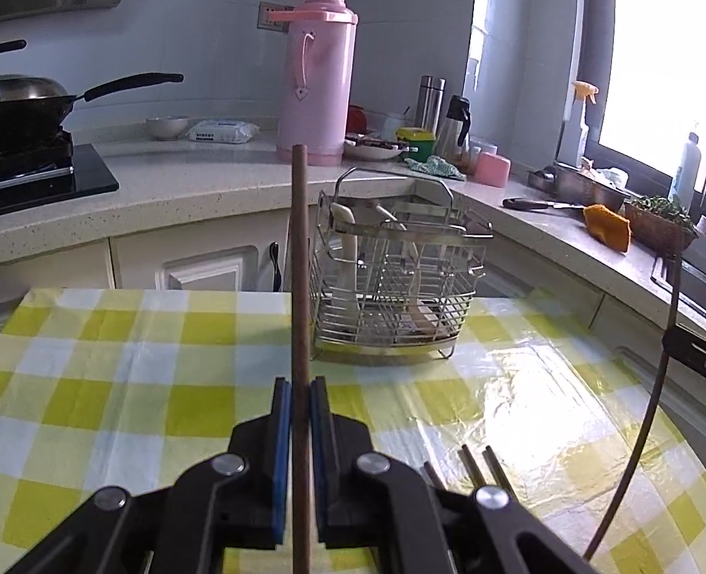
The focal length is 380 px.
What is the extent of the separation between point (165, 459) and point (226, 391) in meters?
0.09

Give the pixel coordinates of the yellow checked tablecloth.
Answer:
(66, 385)

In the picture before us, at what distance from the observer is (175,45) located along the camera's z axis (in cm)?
80.6

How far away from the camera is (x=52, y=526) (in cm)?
15.7

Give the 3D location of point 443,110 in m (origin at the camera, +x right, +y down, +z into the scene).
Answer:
(0.245, -0.453, 0.905)

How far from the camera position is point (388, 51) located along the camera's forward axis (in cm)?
99.8

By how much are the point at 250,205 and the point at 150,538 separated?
516 mm

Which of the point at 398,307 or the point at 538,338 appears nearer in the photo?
the point at 398,307

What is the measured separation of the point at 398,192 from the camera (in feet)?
2.44

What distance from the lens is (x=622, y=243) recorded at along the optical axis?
0.60 m

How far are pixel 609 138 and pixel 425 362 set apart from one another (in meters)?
1.18

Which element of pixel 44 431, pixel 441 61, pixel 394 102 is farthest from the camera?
pixel 394 102

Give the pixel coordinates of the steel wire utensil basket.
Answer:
(389, 272)

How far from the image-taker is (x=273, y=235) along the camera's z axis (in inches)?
24.57

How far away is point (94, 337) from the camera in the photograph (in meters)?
0.33

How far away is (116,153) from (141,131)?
0.760ft

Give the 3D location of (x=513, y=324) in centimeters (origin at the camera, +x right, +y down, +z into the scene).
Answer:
(22.6, 5.0, 50.4)

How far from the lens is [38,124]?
434 millimetres

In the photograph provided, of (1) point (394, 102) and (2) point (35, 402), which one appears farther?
(1) point (394, 102)
